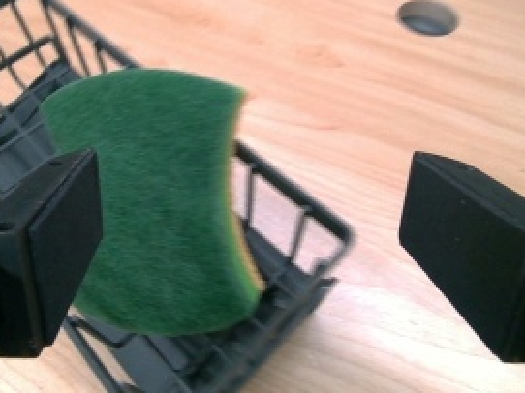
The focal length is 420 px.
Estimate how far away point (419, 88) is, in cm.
31.5
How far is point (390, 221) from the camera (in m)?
0.256
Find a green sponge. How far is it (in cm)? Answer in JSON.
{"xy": [173, 283], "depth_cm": 15.4}
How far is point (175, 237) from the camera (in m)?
0.152
